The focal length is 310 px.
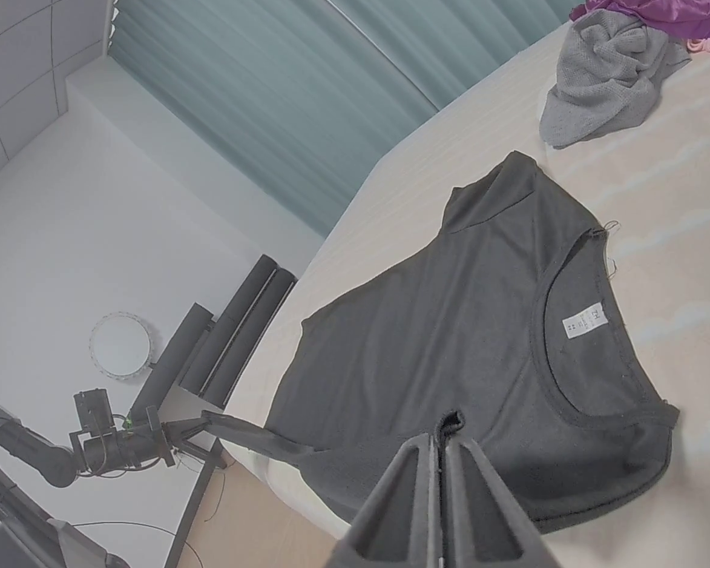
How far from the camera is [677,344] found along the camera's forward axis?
0.12m

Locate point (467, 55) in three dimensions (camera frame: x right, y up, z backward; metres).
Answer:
(0.495, 1.128, -1.250)

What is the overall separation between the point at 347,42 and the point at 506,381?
6.173ft

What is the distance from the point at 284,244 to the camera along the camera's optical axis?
2.76 m

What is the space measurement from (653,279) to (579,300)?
0.06 meters

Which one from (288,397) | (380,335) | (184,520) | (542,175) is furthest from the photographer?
(184,520)

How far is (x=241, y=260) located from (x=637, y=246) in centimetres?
269.0

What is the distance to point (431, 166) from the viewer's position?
30.11 inches

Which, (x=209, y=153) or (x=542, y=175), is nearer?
(x=542, y=175)

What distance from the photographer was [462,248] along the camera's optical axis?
0.38 metres

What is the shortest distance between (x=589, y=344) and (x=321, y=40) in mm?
1981

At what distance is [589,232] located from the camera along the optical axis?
211 millimetres

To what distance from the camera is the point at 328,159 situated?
2210 millimetres

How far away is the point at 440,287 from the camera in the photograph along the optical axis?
0.36 meters

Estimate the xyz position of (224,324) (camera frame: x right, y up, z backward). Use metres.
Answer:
(-0.976, -0.299, -2.329)

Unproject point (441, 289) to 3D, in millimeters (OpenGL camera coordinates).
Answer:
(102, -6, -363)

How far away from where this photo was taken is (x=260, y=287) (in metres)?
2.53

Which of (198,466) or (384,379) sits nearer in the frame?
(384,379)

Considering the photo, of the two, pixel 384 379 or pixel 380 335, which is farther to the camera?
pixel 380 335

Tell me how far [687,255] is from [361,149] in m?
2.08

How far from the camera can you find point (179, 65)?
77.79 inches

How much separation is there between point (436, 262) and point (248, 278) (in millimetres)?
2301

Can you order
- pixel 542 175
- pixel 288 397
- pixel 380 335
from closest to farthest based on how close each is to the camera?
pixel 542 175 < pixel 380 335 < pixel 288 397
